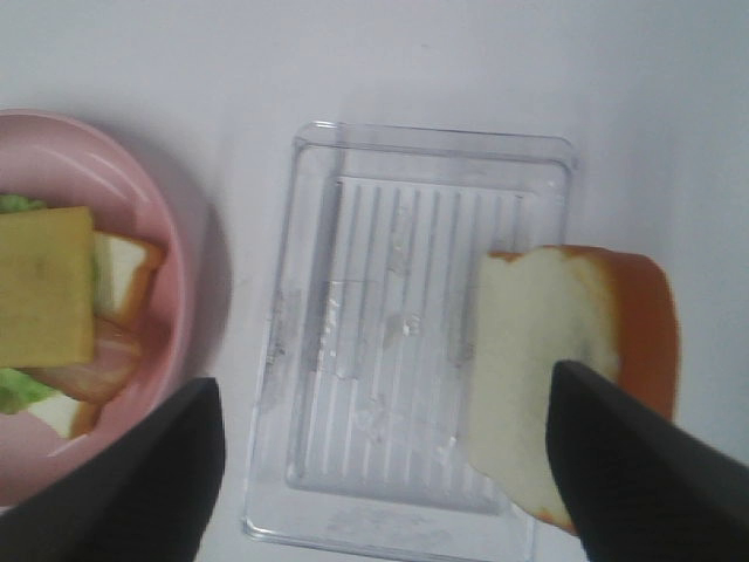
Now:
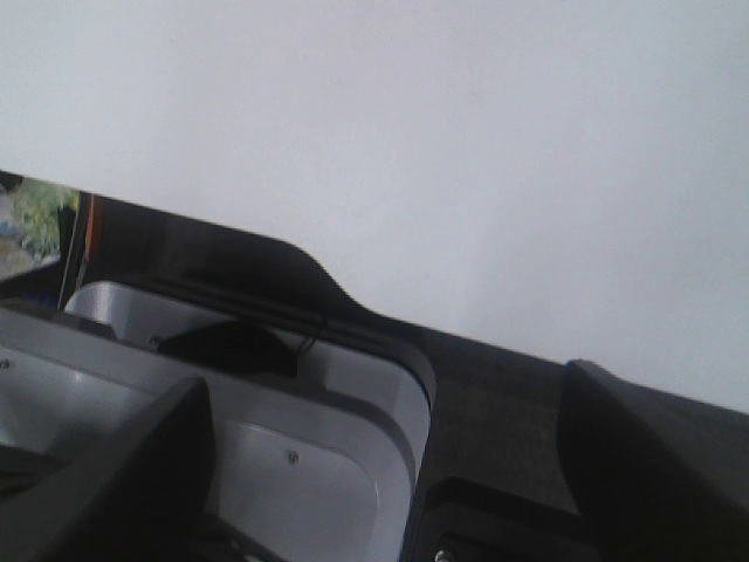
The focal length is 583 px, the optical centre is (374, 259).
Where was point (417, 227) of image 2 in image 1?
out of view
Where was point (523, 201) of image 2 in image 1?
out of view
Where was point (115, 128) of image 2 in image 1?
out of view
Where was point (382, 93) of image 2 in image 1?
out of view
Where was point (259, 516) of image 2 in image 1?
out of view
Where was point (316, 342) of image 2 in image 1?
out of view
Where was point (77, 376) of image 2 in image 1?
out of view
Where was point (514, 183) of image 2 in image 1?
out of view
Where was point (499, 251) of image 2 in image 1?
out of view
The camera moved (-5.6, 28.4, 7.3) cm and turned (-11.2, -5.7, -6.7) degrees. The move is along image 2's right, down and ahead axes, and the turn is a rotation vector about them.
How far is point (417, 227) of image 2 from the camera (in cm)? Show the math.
In image 1: out of view, so can't triangulate
Estimated depth ~ 28.8 cm
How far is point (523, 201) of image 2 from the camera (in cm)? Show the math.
In image 1: out of view, so can't triangulate
Estimated depth ~ 27.6 cm
